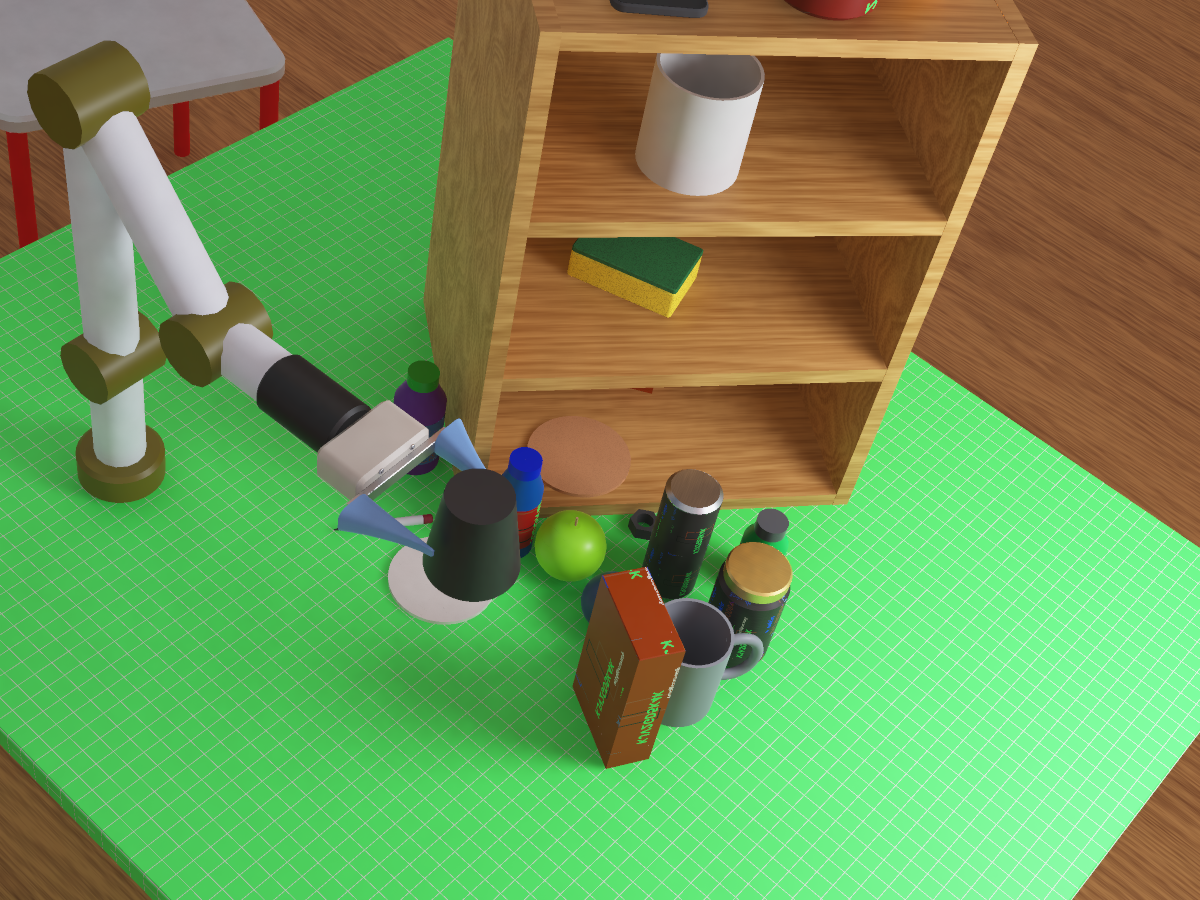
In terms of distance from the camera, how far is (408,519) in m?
1.611

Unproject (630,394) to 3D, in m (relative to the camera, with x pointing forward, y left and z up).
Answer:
(1.759, -0.031, 0.057)

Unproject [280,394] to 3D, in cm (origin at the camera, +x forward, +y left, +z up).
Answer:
(131.0, 24.5, 4.3)

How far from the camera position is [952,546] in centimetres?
171.2

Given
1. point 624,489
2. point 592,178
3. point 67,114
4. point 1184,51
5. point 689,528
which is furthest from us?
point 1184,51

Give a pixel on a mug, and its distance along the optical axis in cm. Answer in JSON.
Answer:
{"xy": [696, 125], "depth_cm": 136.4}

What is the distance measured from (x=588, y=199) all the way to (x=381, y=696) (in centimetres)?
46.6

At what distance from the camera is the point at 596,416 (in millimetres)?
1730

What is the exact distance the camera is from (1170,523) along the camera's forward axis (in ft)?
9.368

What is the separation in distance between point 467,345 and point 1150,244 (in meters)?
2.183

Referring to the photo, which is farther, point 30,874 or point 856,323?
point 30,874

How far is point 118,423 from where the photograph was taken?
4.991 feet

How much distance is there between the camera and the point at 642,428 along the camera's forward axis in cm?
172.9

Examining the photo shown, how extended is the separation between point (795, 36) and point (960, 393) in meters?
0.686

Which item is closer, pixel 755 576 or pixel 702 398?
pixel 755 576

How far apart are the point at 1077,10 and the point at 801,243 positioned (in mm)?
2528

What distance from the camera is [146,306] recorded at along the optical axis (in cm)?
175.4

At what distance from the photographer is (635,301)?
157.9cm

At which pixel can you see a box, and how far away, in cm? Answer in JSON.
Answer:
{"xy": [627, 666], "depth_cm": 138.1}
